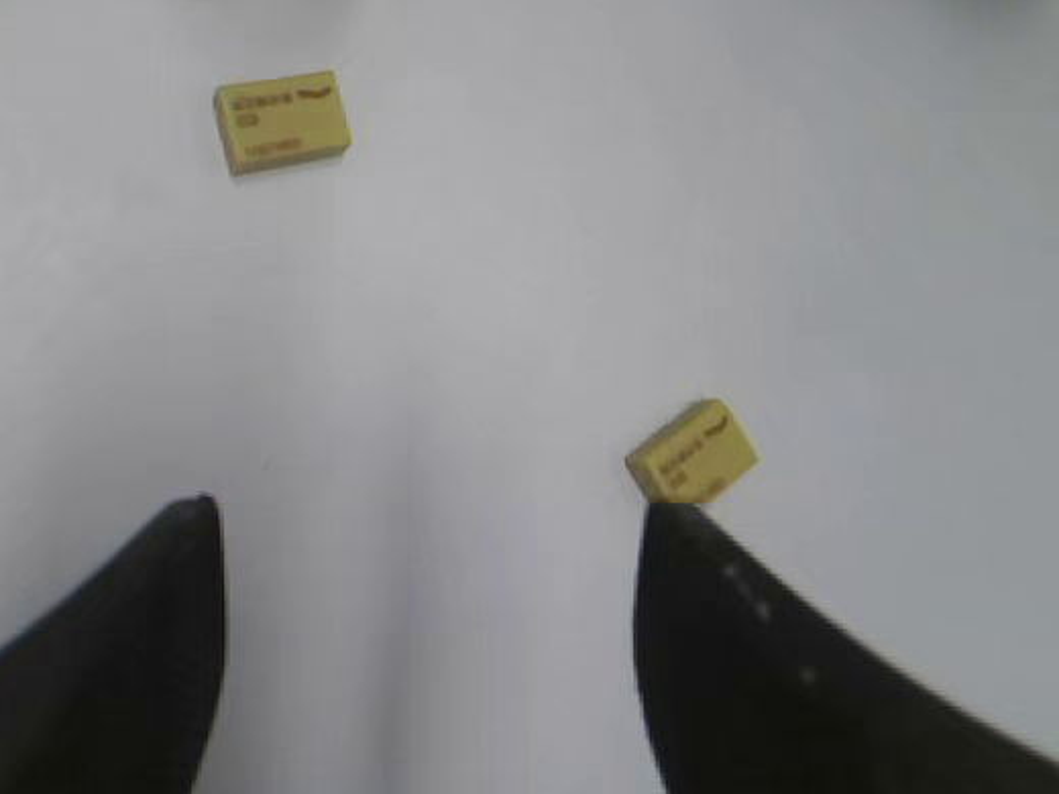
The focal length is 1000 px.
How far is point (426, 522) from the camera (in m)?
0.26
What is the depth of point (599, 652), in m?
0.27
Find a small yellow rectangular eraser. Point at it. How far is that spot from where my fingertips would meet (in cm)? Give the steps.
Where the fingertips would meet: at (427, 571), depth ≈ 12.0 cm
Small yellow rectangular eraser: at (282, 121), depth ≈ 25.2 cm
Forward = object depth − fingertip depth = 25.2 − 12.0 = 13.2 cm
Right of the fingertips ≈ -3.4 cm
Down from the fingertips ≈ -7.9 cm
Straight-line distance = √(forward² + right² + down²) = √(13.2² + (-3.4)² + (-7.9)²) = 15.8 cm
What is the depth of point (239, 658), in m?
0.24
